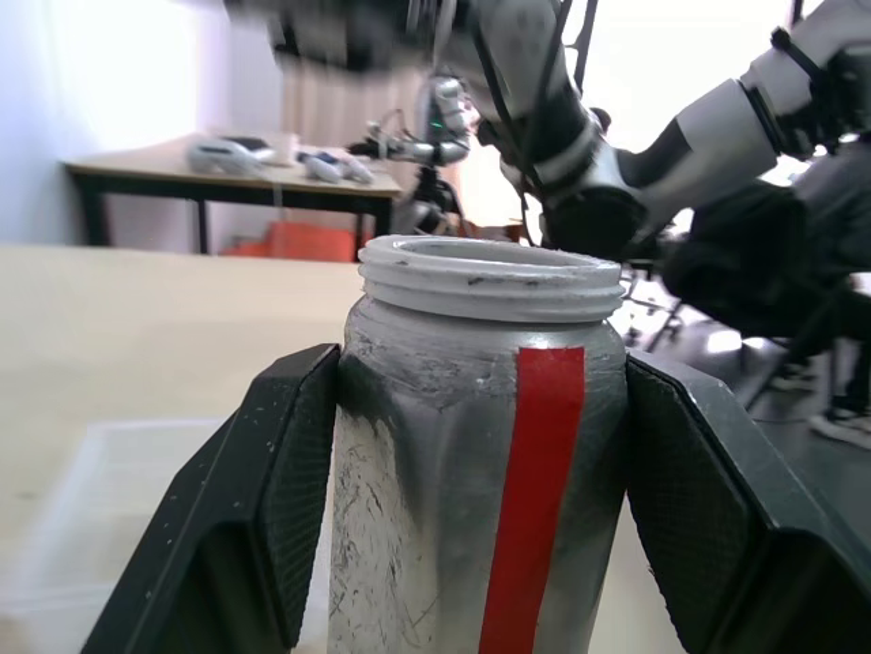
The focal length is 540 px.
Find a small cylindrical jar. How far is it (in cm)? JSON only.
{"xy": [482, 448], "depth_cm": 7.4}
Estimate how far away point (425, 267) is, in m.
0.077
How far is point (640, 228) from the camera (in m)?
0.374
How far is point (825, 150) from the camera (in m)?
0.338
